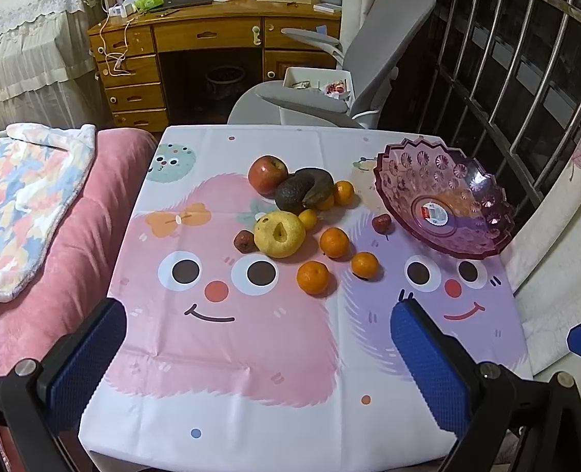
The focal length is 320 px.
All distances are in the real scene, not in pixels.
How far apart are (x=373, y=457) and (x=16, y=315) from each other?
710mm

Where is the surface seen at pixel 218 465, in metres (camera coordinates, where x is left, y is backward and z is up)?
(0.076, -0.298, -0.277)

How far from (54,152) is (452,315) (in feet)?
3.573

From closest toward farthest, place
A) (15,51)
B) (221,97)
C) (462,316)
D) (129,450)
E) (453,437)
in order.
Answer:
(129,450) → (453,437) → (462,316) → (15,51) → (221,97)

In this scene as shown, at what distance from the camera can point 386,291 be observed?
1.482ft

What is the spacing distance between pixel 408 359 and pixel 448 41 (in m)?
1.055

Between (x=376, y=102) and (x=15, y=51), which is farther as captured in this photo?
(x=15, y=51)

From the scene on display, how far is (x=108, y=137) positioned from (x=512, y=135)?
43.64 inches

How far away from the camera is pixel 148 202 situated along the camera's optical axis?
0.522 metres

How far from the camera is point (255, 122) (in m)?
1.007

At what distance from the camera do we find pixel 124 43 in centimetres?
109.1

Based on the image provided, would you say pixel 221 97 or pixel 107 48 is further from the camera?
pixel 221 97

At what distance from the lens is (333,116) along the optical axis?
758mm

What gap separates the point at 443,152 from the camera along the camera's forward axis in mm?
568

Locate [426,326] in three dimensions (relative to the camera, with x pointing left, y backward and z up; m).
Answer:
(-0.045, -0.096, -0.030)

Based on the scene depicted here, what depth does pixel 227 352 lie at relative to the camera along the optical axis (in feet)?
1.264

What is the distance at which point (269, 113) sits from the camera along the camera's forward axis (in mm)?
1040
